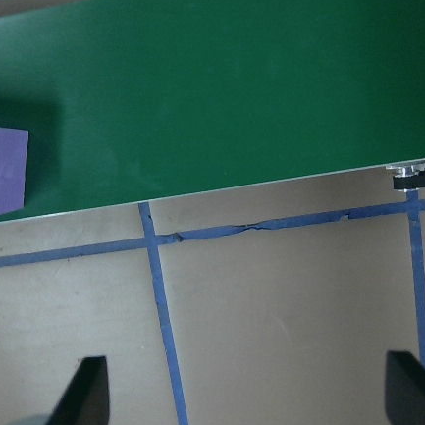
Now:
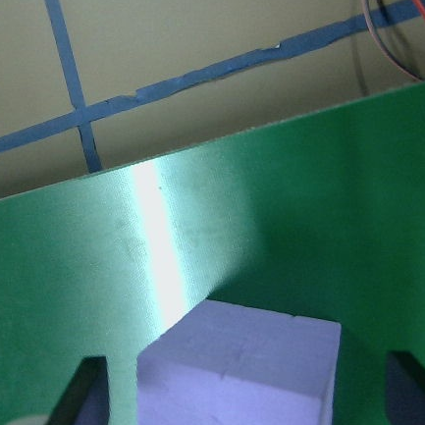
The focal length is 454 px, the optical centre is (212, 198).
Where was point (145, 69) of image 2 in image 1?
out of view
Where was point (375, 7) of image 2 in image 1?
out of view
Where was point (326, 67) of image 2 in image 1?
out of view
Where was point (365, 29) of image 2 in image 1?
out of view
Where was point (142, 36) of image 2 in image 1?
out of view
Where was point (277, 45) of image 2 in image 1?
out of view
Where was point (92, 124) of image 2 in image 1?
out of view
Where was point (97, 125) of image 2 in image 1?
out of view
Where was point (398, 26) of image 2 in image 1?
out of view
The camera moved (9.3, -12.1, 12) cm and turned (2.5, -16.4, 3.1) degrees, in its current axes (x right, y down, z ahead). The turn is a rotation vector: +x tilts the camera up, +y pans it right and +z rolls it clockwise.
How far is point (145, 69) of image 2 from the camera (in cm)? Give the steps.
Same point in image 1: out of view, so can't triangulate
Depth by eye ≈ 26.9 cm
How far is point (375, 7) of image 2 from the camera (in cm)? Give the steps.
Same point in image 1: out of view, so can't triangulate
Depth by eye ≈ 22.4 cm
